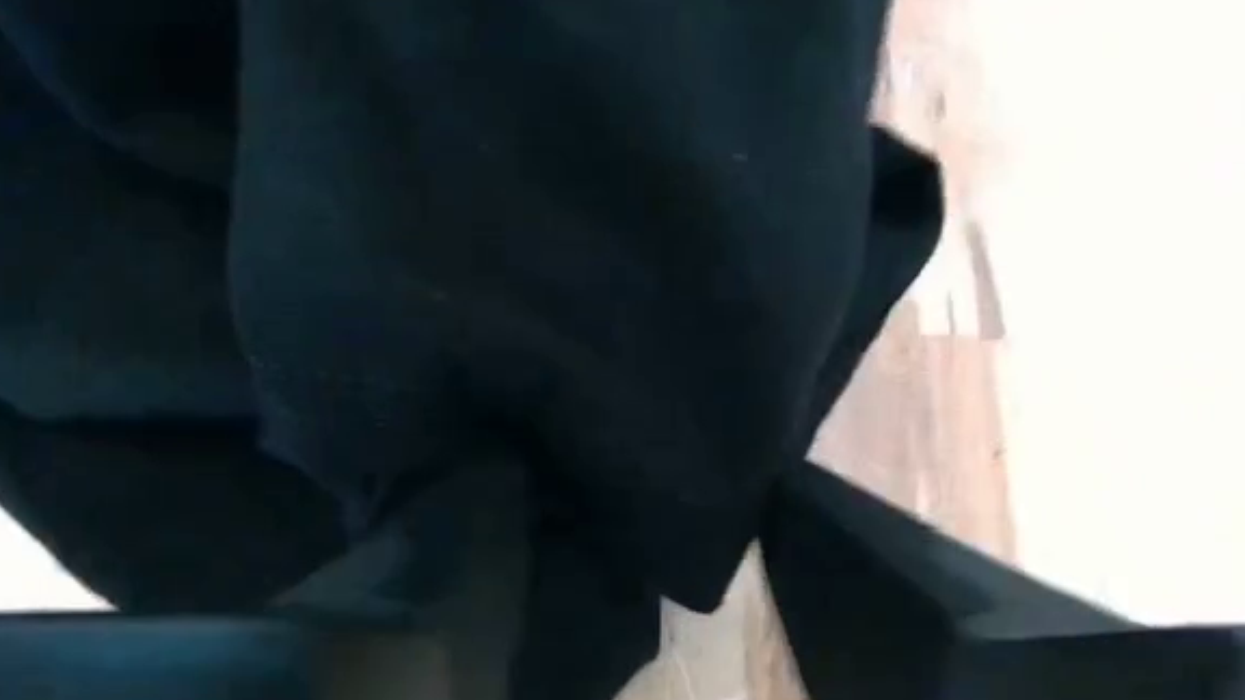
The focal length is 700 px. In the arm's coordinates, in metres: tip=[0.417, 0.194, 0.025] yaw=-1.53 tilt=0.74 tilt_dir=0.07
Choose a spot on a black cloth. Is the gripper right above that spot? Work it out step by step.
Black cloth: at (342, 290)
Spot straight below the gripper: (646, 467)
Error right in the picture ~ -0.039 m
Error up in the picture ~ 0.016 m
Picture right, in the arm's axes = (cos(yaw), sin(yaw)) = (cos(-1.53), sin(-1.53)) = (0.041, -0.999)
Picture up, in the arm's axes = (-sin(yaw), cos(yaw)) = (0.999, 0.041)
Move = error right * picture right + error up * picture up = -0.039 * (0.041, -0.999) + 0.016 * (0.999, 0.041) = (0.014, 0.040) m
New position = tip + move = (0.417, 0.194) + (0.014, 0.040) = (0.431, 0.234) m
Distance to move = sqrt(0.014**2 + 0.040**2) = 0.042 m
Lined up (within 0.02 m)? 0.042 >= 0.02, so no
